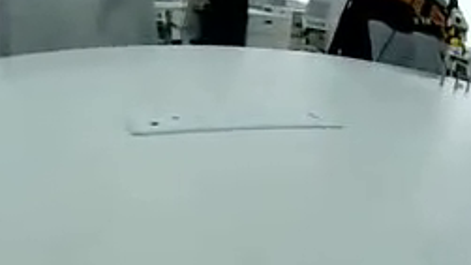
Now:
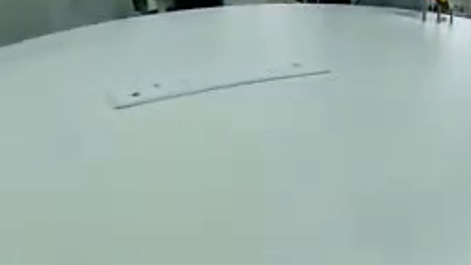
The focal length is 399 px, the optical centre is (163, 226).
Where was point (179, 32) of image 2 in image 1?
[201, 67]
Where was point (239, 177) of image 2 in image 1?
[248, 220]
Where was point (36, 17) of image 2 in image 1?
[63, 30]
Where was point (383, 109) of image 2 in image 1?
[394, 170]
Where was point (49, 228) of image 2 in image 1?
[55, 244]
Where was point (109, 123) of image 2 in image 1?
[125, 147]
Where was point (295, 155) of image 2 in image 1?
[304, 204]
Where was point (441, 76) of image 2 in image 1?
[453, 142]
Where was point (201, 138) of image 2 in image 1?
[214, 176]
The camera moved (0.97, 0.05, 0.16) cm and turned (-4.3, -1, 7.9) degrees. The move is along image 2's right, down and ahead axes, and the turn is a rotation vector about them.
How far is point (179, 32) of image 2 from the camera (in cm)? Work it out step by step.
In image 1: (201, 67)
Lens distortion: too large to triangulate
Depth by eye ~ 72.4 cm
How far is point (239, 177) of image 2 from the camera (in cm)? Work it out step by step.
In image 1: (248, 220)
Lens distortion: small
Corrected for the turn = (248, 220) rotated by (4.3, 1, -7.9) degrees = (252, 178)
Disparity in x = 252 - 239 = 13 px
Pixels from centre = 252 - 163 = 89 px
Depth = (focal length * move right - pixels from centre * move ahead) / disparity = (399 * 0.97 - 89 * 0.16) / 13 = (387.03 - 14.24) / 13 = 372.79 / 13 = 28.7 cm
